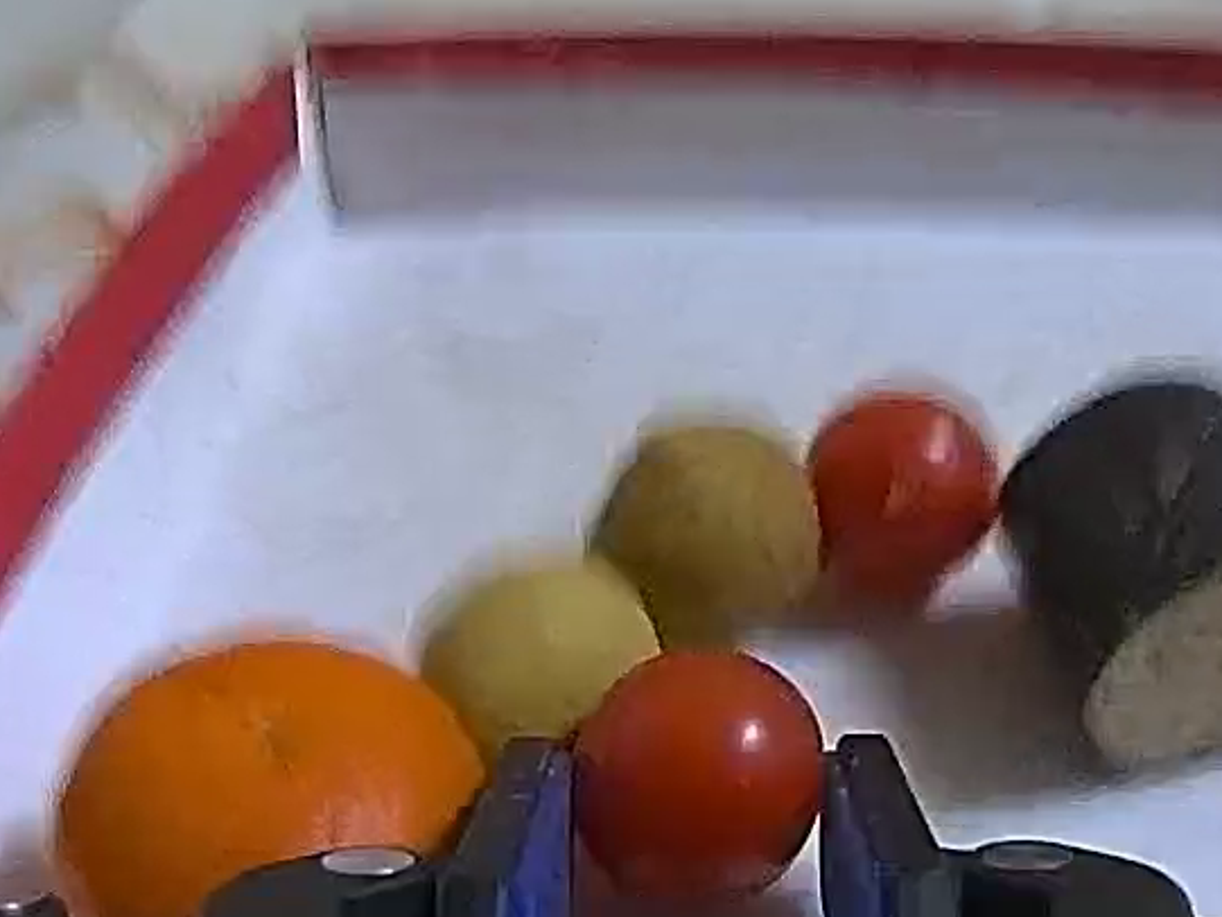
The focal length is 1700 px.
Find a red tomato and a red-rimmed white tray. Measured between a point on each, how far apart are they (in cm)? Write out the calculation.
Red tomato: pixel (701, 773), depth ≈ 15.0 cm
Red-rimmed white tray: pixel (35, 457), depth ≈ 19.8 cm
Difference in the image plane ≈ 8.6 cm
Depth difference = 19.8 − 15.0 = 4.8 cm
Straight-line distance = √(difference in the image plane² + depth difference²) = √(8.6² + 4.8²) = 9.8 cm
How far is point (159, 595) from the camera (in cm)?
21.5
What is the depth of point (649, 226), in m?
0.288
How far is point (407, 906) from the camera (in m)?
0.100
